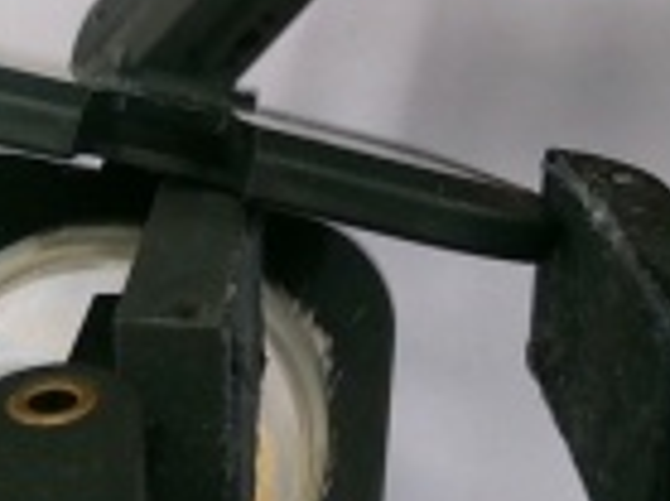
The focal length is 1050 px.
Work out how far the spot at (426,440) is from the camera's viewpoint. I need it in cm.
23.5 centimeters
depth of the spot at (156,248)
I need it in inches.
3.6 inches
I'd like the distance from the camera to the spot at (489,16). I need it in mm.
294 millimeters
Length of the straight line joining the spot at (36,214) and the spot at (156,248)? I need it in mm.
62 millimeters
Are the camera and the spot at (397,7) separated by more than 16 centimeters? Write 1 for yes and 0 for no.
1
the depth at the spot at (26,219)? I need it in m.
0.147 meters
